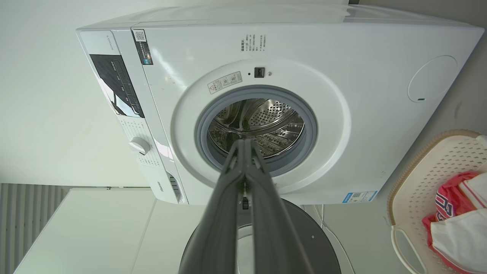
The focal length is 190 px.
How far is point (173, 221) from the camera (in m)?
1.249
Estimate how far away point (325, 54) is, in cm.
36.3
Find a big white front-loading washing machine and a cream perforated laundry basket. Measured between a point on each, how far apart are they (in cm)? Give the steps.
Big white front-loading washing machine: pixel (318, 79), depth ≈ 41.2 cm
Cream perforated laundry basket: pixel (449, 162), depth ≈ 37.7 cm
Difference in the image plane ≈ 32.6 cm
Depth difference = 41.2 - 37.7 = 3.5 cm
Total distance = √(difference in the image plane² + depth difference²) = √(32.6² + 3.5²) = 32.8 cm
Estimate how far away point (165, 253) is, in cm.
108.4
